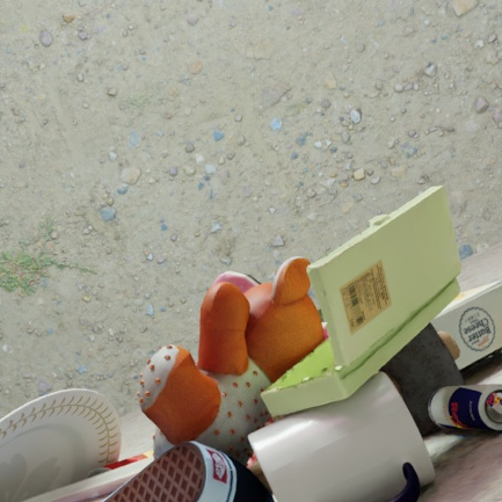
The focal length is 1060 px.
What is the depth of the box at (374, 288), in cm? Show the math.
Endpoints: (262, 396), (450, 218)
Actual size ≈ 17.5 cm
Size in the image = √((450 - 262)² + (396 - 218)²) = 259 px
Depth = focal length · actual size / size in the image = 1060 · 17.5 / 259 = 71.6 cm
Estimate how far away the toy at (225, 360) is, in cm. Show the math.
Endpoints: (286, 261), (164, 452)
Actual size ≈ 16.0 cm
Size in the image = √((286 - 164)² + (452 - 261)²) = 227 px
Depth = focal length · actual size / size in the image = 1060 · 16.0 / 227 = 74.7 cm
